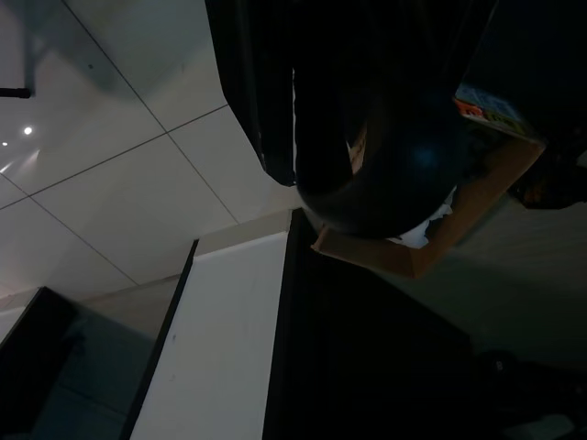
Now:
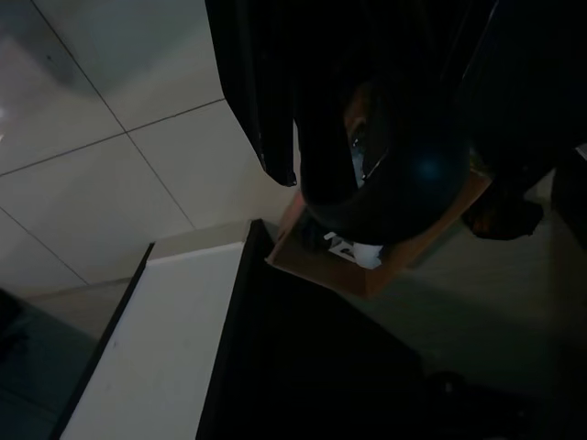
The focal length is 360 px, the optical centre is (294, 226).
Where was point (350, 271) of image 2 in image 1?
[396, 253]
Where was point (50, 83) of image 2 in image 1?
[93, 92]
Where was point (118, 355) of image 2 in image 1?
[177, 348]
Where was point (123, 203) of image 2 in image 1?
[166, 202]
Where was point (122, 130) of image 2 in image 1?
[163, 131]
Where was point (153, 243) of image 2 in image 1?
[197, 239]
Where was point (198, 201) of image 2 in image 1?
[239, 194]
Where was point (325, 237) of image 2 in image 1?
hidden
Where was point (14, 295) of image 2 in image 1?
[69, 299]
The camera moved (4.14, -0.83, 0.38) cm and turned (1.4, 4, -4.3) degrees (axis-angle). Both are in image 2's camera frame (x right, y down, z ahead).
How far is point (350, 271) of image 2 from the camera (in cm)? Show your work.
In image 1: (396, 253)
Lens distortion: small
With the camera's turn undone = (396, 253) rotated by (-1.4, -4, 4.3) degrees = (367, 268)
Shift in x = 367 - 350 = 17 px
Pixels from centre = 367 - 294 = 73 px
Depth = (focal length * move right - pixels from centre * move ahead) / shift = (360 * 4.14 - 73 * 0.38) / 17 = (1490.4 - 27.74) / 17 = 1462.66 / 17 = 86.0 cm
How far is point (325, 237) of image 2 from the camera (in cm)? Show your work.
In image 1: hidden, so can't triangulate
Estimated depth ≈ 79.9 cm
